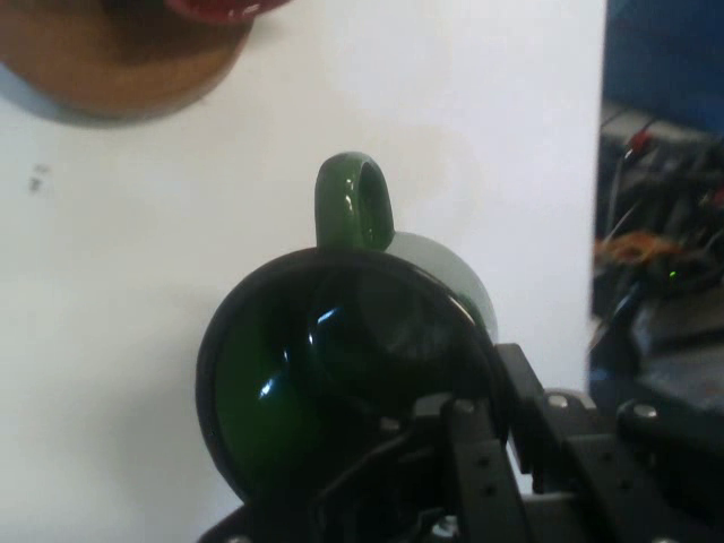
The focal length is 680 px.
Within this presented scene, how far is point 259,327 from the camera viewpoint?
0.21 m

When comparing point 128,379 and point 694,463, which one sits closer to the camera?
point 694,463

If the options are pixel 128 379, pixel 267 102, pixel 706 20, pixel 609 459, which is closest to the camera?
pixel 609 459

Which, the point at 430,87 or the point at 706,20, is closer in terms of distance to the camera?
the point at 430,87

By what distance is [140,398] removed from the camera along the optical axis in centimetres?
33.5

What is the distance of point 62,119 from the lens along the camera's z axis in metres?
0.36

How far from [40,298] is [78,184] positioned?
0.06 m

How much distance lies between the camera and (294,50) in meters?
0.39

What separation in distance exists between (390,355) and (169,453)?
160mm

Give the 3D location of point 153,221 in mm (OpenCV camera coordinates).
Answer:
(-108, -26, 355)

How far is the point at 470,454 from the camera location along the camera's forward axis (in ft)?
0.38

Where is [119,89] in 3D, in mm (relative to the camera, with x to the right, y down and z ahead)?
(-125, -93, 354)

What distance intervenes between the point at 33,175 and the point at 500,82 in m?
0.26

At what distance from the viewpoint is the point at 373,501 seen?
0.428ft

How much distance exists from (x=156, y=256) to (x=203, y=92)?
9.4 cm

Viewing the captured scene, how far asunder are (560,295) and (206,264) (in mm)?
195

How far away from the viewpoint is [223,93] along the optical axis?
1.239 feet

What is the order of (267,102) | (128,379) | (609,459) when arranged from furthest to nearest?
(267,102)
(128,379)
(609,459)

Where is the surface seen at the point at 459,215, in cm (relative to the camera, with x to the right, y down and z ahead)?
(5.4, -3.1, 38.5)

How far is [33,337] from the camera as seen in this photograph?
333 millimetres

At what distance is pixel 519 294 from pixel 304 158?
0.14 metres

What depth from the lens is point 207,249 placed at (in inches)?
14.06

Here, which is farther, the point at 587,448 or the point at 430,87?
the point at 430,87
